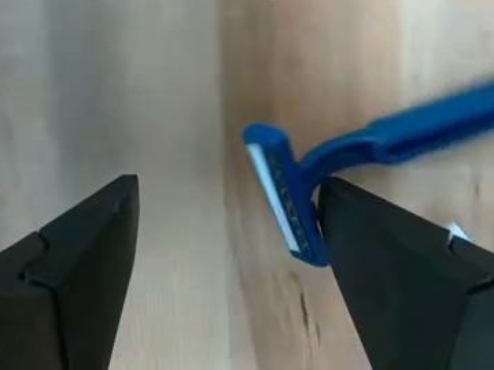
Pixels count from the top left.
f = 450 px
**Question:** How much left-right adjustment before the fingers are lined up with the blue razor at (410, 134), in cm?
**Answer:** The left/right gap between the gripper fingers and the blue razor at (410, 134) measures 4.1 centimeters to the right.

